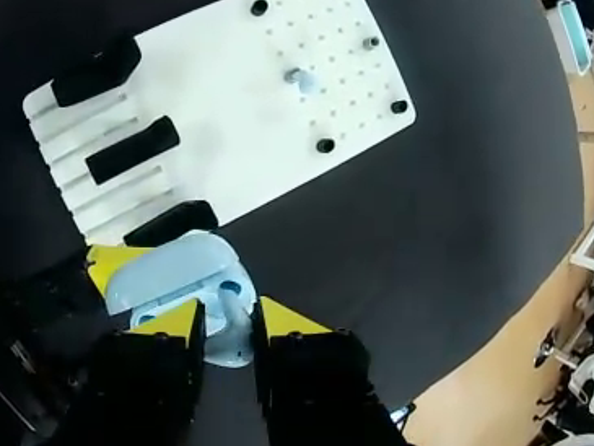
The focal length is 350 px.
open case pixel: (168, 277)
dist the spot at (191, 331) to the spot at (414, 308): 312 mm
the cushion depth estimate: cushion not visible
